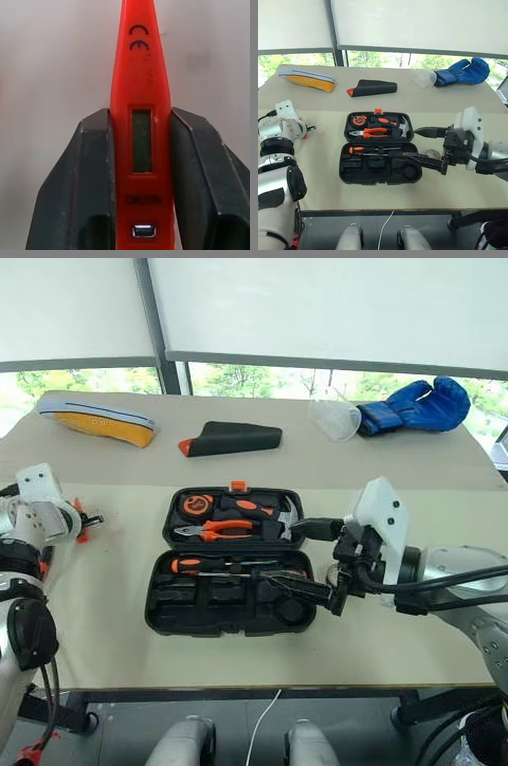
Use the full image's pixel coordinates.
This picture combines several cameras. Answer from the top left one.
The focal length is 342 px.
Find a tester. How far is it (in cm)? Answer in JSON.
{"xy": [139, 93], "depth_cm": 8.8}
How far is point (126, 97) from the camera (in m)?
0.09
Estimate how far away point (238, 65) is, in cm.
11.9
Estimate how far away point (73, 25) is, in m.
0.12
